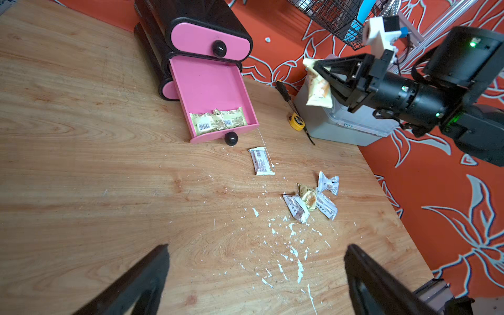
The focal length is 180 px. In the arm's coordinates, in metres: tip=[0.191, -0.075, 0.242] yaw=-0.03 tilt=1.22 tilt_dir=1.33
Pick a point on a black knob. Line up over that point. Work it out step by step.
Black knob: pixel (219, 49)
Spot straight below the gripper: (176, 287)
Offset right in the picture ≈ -0.038 m, ignoring height (the point only appears right of the landing spot because of the viewpoint)
Offset up in the picture ≈ 0.375 m
Picture right, in the arm's axes = (cos(yaw), sin(yaw)) = (cos(-0.03), sin(-0.03)) = (1.000, -0.030)
Picture up, in the arm's axes = (-sin(yaw), cos(yaw)) = (0.030, 1.000)
Move = offset right × picture right + offset up × picture up = -0.038 × (1.000, -0.030) + 0.375 × (0.030, 1.000) = (-0.027, 0.376) m
Goal = tip + move = (0.191, -0.075) + (-0.027, 0.376) = (0.164, 0.301) m
Length of the move = √((-0.027)² + 0.376²) = 0.377 m
Already lined up (within 0.02 m)? 0.377 ≥ 0.02, so no
